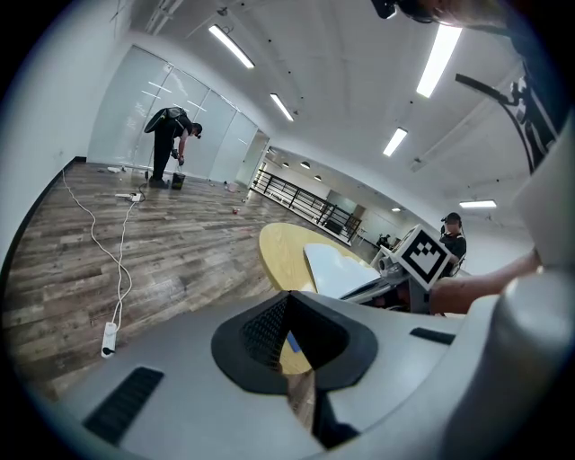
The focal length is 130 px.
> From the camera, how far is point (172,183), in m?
2.000 metres
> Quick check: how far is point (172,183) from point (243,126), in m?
3.062 metres
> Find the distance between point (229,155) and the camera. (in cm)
393.1 centimetres
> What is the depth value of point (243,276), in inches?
46.1 inches
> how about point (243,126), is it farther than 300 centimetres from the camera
yes
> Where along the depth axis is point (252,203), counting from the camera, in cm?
362.3 centimetres
